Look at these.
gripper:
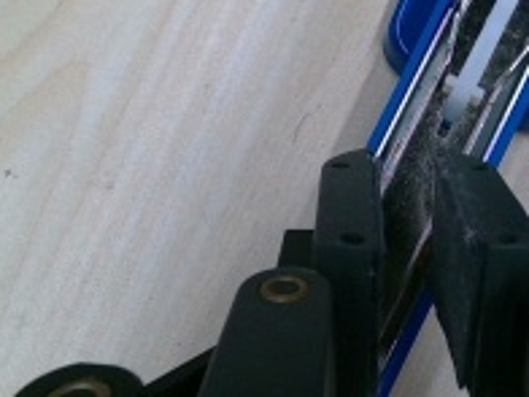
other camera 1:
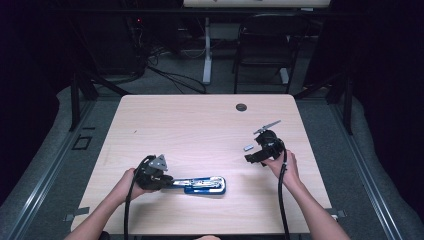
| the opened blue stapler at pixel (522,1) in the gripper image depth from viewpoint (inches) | 5 |
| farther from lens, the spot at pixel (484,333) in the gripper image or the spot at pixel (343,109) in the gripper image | spot at pixel (343,109) in the gripper image |
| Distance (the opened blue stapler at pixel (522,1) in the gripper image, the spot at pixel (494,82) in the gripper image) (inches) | 1 |
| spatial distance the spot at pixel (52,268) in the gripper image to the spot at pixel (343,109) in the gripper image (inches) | 3 |
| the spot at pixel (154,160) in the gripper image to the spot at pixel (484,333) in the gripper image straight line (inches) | 4 |
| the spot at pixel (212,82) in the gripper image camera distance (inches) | 6 |
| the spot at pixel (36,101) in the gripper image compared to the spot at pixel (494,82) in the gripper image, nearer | spot at pixel (494,82) in the gripper image |
